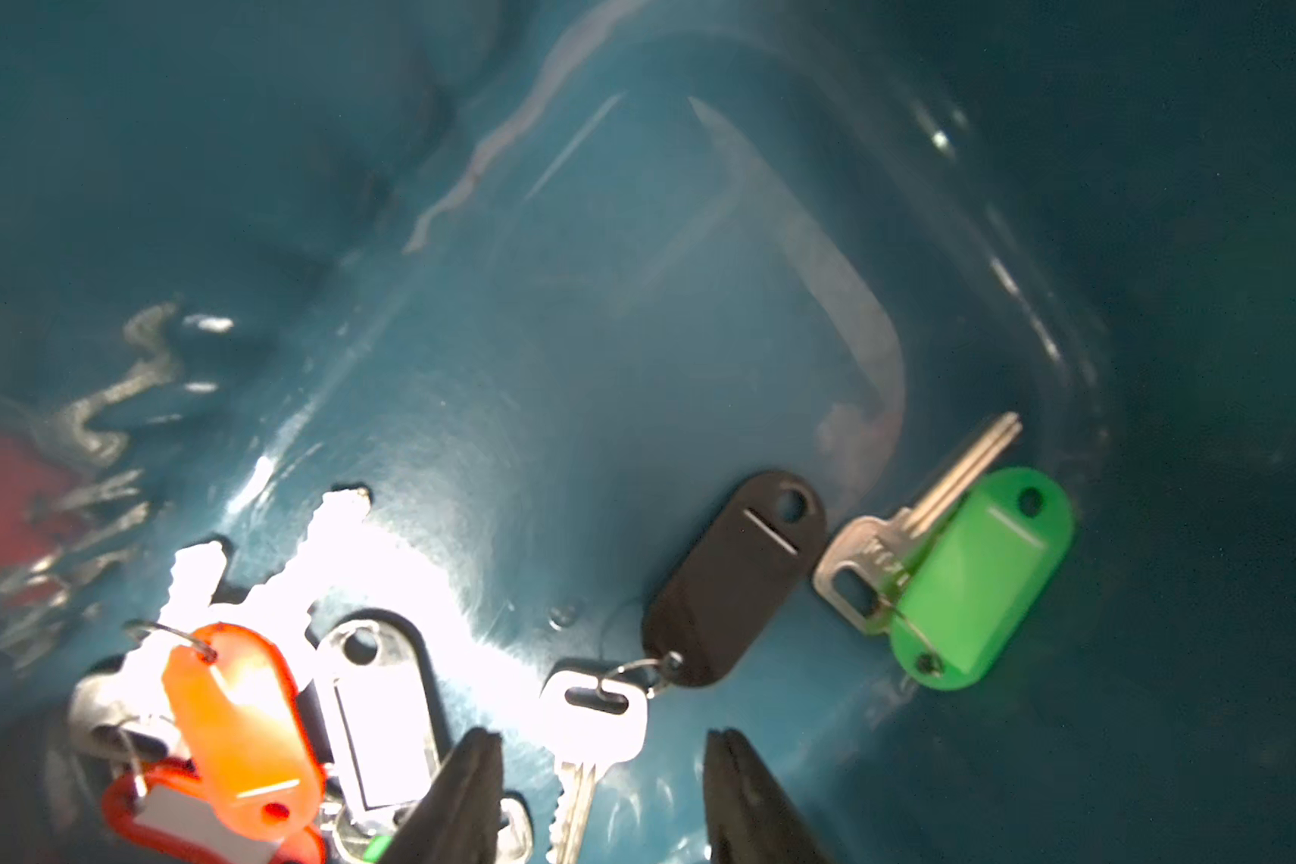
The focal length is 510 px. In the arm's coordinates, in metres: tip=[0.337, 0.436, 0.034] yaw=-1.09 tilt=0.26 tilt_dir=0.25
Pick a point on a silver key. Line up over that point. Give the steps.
Silver key: at (596, 725)
Where the gripper would land: (598, 680)
Gap right in the picture ≈ 0.000 m
Gap up in the picture ≈ -0.011 m
Picture right, in the arm's axes = (cos(yaw), sin(yaw)) = (cos(-1.09), sin(-1.09)) = (0.462, -0.887)
Picture up, in the arm's axes = (-sin(yaw), cos(yaw)) = (0.887, 0.462)
Move = gap right * picture right + gap up * picture up = 0.000 * (0.462, -0.887) + (-0.011) * (0.887, 0.462) = (-0.010, -0.005) m
Goal = tip + move = (0.337, 0.436) + (-0.010, -0.005) = (0.327, 0.431) m
Length of the move = sqrt((-0.010)^2 + (-0.005)^2) = 0.011 m
Lined up already (within 0.02 m)? 0.011 < 0.02, so yes
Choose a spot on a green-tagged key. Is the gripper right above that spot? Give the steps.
Green-tagged key: at (979, 581)
Where the gripper would land: (598, 680)
Gap right in the picture ≈ 0.080 m
Gap up in the picture ≈ 0.024 m
Picture right, in the arm's axes = (cos(yaw), sin(yaw)) = (cos(-1.09), sin(-1.09)) = (0.462, -0.887)
Picture up, in the arm's axes = (-sin(yaw), cos(yaw)) = (0.887, 0.462)
Move = gap right * picture right + gap up * picture up = 0.080 * (0.462, -0.887) + 0.024 * (0.887, 0.462) = (0.058, -0.060) m
Goal = tip + move = (0.337, 0.436) + (0.058, -0.060) = (0.395, 0.376) m
Length of the move = sqrt(0.058^2 + (-0.060)^2) = 0.083 m
Lined up (within 0.02 m)? 0.083 >= 0.02, so no
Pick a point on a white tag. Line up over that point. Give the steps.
White tag: at (380, 717)
Where the gripper would land: (598, 680)
Gap right in the picture ≈ -0.047 m
Gap up in the picture ≈ -0.005 m
Picture right, in the arm's axes = (cos(yaw), sin(yaw)) = (cos(-1.09), sin(-1.09)) = (0.462, -0.887)
Picture up, in the arm's axes = (-sin(yaw), cos(yaw)) = (0.887, 0.462)
Move = gap right * picture right + gap up * picture up = -0.047 * (0.462, -0.887) + (-0.005) * (0.887, 0.462) = (-0.026, 0.039) m
Goal = tip + move = (0.337, 0.436) + (-0.026, 0.039) = (0.311, 0.475) m
Length of the move = sqrt((-0.026)^2 + 0.039^2) = 0.047 m
Lined up already (within 0.02 m)? 0.047 >= 0.02, so no
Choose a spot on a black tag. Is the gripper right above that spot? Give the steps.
Black tag: at (736, 577)
Where the gripper would land: (598, 680)
Gap right in the picture ≈ 0.029 m
Gap up in the picture ≈ 0.023 m
Picture right, in the arm's axes = (cos(yaw), sin(yaw)) = (cos(-1.09), sin(-1.09)) = (0.462, -0.887)
Picture up, in the arm's axes = (-sin(yaw), cos(yaw)) = (0.887, 0.462)
Move = gap right * picture right + gap up * picture up = 0.029 * (0.462, -0.887) + 0.023 * (0.887, 0.462) = (0.034, -0.015) m
Goal = tip + move = (0.337, 0.436) + (0.034, -0.015) = (0.371, 0.421) m
Length of the move = sqrt(0.034^2 + (-0.015)^2) = 0.037 m
Lined up (within 0.02 m)? 0.037 >= 0.02, so no
